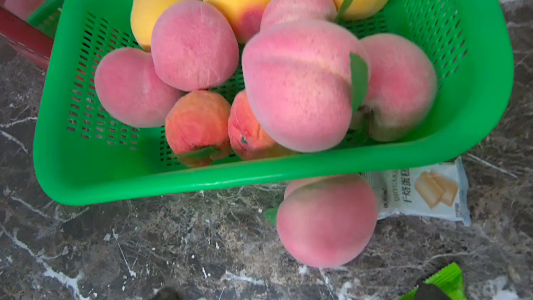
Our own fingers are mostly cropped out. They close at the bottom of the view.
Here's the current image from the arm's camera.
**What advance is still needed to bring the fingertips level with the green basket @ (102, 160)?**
Approx. 0.167 meters.

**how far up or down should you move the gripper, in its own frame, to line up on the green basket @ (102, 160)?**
Down: 0.037 meters.

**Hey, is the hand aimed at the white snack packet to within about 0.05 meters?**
Nope.

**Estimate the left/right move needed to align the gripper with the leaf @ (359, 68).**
Right: 0.031 meters.

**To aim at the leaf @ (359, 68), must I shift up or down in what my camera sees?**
Up.

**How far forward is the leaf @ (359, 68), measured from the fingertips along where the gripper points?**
Approx. 0.080 meters.

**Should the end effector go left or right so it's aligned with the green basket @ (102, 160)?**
Left.

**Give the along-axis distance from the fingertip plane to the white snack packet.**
Approx. 0.120 meters.

